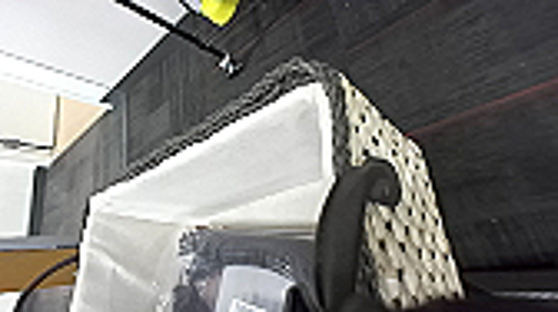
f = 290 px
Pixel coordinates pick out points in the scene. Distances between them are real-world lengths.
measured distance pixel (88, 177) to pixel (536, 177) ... 2.47 m.
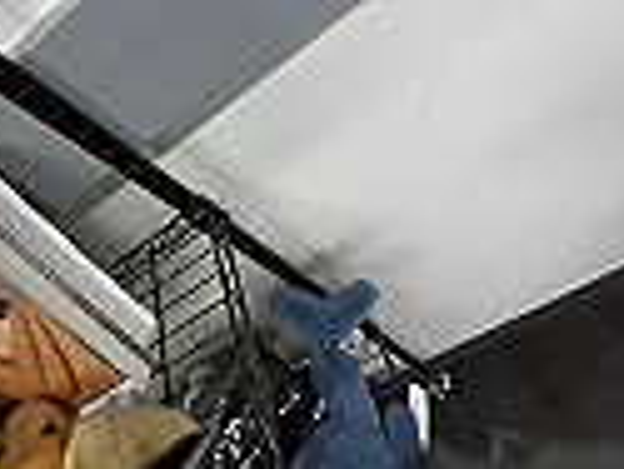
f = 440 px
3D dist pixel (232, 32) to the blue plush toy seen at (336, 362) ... 0.41 m.
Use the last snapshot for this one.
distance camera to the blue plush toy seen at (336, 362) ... 0.58 m.
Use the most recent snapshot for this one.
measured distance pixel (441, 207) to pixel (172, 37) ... 0.49 m.
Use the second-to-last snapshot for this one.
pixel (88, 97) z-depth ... 1.92 m.
